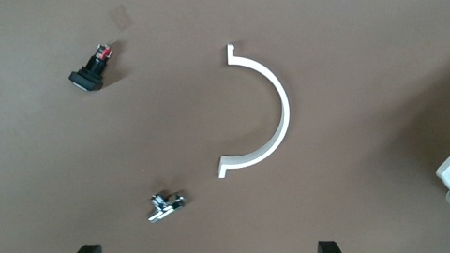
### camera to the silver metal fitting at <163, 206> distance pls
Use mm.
547

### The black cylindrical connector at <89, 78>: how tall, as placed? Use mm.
45

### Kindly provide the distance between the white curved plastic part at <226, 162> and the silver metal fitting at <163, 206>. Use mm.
118

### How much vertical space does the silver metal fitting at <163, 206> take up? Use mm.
18

